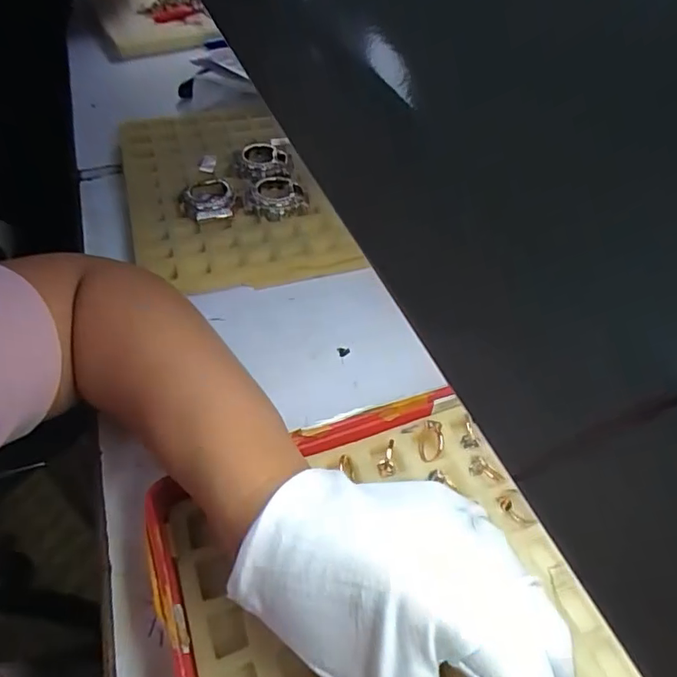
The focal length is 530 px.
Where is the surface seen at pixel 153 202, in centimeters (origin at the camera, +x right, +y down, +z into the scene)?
(-15.8, -11.7, 45.1)

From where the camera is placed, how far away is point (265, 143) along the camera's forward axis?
1.630 ft

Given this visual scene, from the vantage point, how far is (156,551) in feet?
0.791

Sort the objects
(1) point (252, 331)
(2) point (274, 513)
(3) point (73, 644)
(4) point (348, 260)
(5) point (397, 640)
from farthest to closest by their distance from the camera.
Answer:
(3) point (73, 644) > (4) point (348, 260) > (1) point (252, 331) > (2) point (274, 513) > (5) point (397, 640)

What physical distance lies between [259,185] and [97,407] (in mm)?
240

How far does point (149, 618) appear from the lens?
0.255 m

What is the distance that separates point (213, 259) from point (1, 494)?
0.596 metres

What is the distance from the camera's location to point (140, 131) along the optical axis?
1.749 feet

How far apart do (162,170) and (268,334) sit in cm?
20.1

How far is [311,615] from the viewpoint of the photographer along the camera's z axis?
175mm

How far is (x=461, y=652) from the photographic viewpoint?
0.505 ft

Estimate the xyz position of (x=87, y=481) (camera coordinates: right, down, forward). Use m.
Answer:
(-0.361, 0.206, 0.758)

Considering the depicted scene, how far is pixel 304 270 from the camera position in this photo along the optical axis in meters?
0.412

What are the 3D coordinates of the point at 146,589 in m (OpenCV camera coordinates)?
(-0.097, 0.126, 0.265)

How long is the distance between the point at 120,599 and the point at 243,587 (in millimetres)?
110

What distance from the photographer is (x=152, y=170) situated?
0.468m

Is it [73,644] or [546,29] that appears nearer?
[546,29]

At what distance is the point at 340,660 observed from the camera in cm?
17.2

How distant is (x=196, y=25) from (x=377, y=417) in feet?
2.229

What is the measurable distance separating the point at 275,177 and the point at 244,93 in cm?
18.0

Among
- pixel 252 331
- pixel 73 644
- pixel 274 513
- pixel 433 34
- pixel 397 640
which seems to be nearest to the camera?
pixel 397 640

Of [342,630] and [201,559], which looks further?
[201,559]

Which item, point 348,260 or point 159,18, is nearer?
point 348,260
